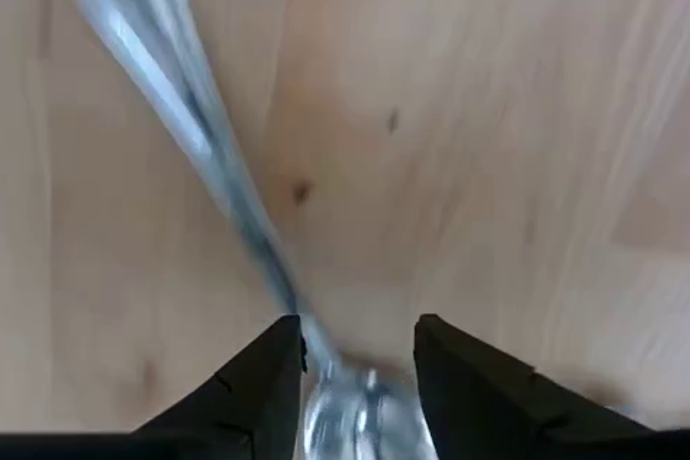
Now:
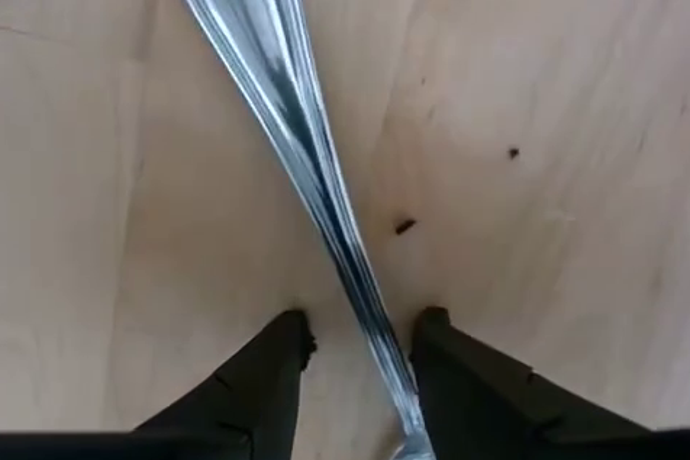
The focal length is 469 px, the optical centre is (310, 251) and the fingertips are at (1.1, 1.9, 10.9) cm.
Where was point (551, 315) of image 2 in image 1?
[440, 265]
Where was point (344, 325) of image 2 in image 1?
[258, 290]
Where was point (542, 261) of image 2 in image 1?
[428, 219]
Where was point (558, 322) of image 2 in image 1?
[447, 272]
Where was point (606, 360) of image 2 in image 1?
[493, 302]
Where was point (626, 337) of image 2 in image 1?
[506, 282]
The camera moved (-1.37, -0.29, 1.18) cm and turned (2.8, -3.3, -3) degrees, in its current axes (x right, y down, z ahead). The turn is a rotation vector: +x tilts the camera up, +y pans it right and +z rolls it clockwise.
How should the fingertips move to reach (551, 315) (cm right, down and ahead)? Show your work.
Match in image 1: (440, 265)
Lens distortion: small
With the camera's turn undone = (440, 265) rotated by (-2.8, 3.3, 3) degrees = (468, 296)
Shift in x = 468 - 551 = -83 px
Pixels from centre = 468 - 310 = 158 px
Depth = (focal length * move right - pixels from centre * move ahead) / shift = (469 * (-1.37) - 158 * 1.18) / (-83) = (-642.53 - 186.44) / (-83) = -828.97 / (-83) = 10.0 cm
Right of the camera = (x - centre x) * depth / focal length = (551 - 310) * 10.0 / 469 = 5.1 cm
Down from the camera = (y - centre y) * depth / focal length = (315 - 251) * 10.0 / 469 = 1.4 cm
Offset = (right, down, depth) - fingertips = (5.1, 1.4, 10.0) - (1.1, 1.9, 10.9) = (4.0, -0.5, -0.9) cm
Between the fingers? maybe
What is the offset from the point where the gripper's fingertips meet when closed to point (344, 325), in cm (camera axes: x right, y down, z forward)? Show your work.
Match in image 1: (258, 290)
Lens distortion: small
With the camera's turn undone = (258, 290) rotated by (-2.8, 3.3, 3) degrees = (282, 311)
Shift in x = 282 - 344 = -62 px
Pixels from centre = 282 - 310 = -28 px
Depth = (focal length * move right - pixels from centre * move ahead) / shift = (469 * (-1.37) - (-28) * 1.18) / (-62) = (-642.53 - (-33.04)) / (-62) = -609.49 / (-62) = 9.8 cm
Right of the camera = (x - centre x) * depth / focal length = (344 - 310) * 9.8 / 469 = 0.7 cm
Down from the camera = (y - centre y) * depth / focal length = (325 - 251) * 9.8 / 469 = 1.5 cm
Offset = (right, down, depth) - fingertips = (0.7, 1.5, 9.8) - (1.1, 1.9, 10.9) = (-0.4, -0.4, -1.1) cm
Between the fingers? yes
